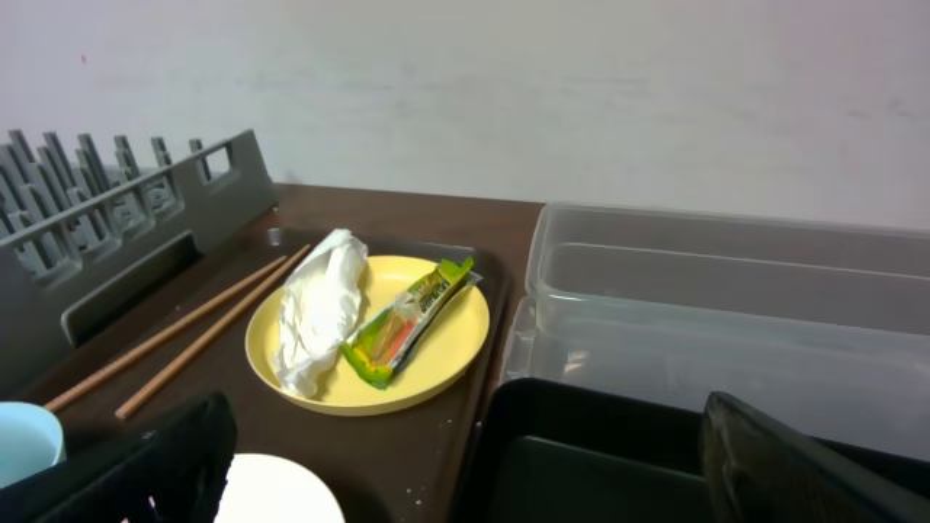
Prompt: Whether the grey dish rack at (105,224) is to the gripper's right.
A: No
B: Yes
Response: A

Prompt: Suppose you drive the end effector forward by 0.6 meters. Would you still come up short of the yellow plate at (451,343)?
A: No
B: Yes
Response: A

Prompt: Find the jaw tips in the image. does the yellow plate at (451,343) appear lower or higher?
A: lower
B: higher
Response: B

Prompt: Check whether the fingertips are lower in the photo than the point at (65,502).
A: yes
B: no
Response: B

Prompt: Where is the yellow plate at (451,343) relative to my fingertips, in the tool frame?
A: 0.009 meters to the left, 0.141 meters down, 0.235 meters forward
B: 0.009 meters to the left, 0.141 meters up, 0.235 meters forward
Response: A

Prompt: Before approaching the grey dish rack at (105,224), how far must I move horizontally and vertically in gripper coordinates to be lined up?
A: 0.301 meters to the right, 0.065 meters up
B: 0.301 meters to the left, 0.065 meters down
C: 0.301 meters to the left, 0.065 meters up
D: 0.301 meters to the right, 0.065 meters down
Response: B

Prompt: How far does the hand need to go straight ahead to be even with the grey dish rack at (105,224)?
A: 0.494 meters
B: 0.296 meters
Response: B

